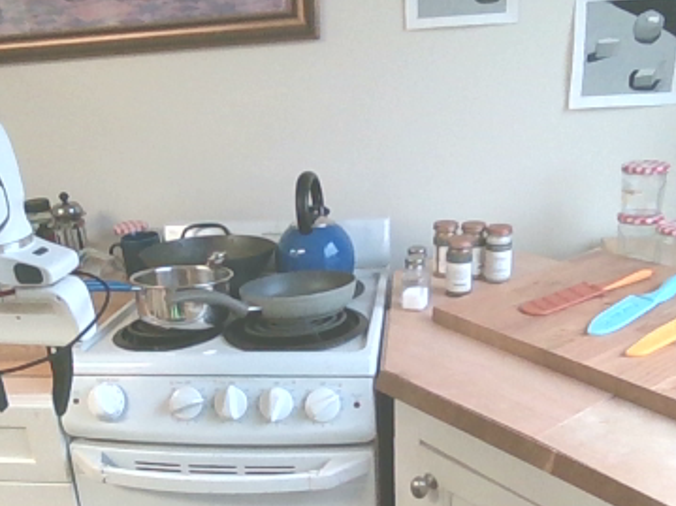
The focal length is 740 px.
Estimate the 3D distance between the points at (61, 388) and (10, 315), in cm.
10.4
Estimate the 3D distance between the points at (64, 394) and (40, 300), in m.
0.128
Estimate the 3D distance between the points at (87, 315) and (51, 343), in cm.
5.3
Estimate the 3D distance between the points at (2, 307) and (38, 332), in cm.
5.0
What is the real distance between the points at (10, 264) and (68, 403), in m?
0.196
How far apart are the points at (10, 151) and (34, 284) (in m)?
0.143
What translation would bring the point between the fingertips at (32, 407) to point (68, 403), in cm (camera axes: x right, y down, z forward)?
4.8, -0.6, -1.4
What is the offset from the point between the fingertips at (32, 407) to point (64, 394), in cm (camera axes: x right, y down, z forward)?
4.8, -1.8, -2.8
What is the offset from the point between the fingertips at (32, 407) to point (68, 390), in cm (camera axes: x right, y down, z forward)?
5.0, -2.2, -2.1
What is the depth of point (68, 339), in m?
0.834
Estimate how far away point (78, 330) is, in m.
0.824
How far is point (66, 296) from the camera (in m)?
0.808
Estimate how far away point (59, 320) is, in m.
0.827
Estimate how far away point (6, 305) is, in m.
0.841
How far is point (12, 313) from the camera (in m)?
0.841
